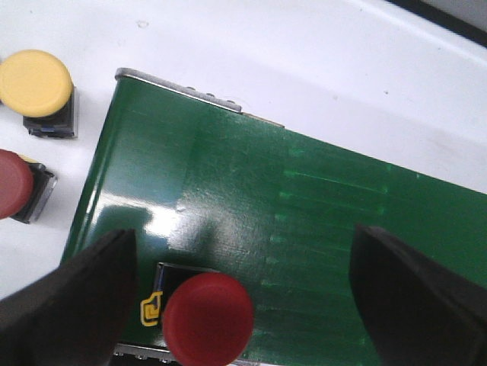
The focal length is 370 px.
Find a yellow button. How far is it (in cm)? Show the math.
Position in the image: (36, 84)
Opposite edges: (36, 50), (36, 117)
Size in the image = 117 - 50 = 67 px
Physical size ≈ 3.8 cm
Depth = focal length * physical size / size in the image = 370 * 3.8 / 67 = 21.0 cm
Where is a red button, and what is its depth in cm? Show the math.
Position in the image: (208, 313)
Opposite edges: (163, 319), (253, 319)
Size in the image = 253 - 163 = 90 px
Physical size ≈ 3.9 cm
Depth = focal length * physical size / size in the image = 370 * 3.9 / 90 = 16.0 cm
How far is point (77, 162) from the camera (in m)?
0.278
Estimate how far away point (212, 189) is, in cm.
23.9
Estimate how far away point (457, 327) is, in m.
0.069
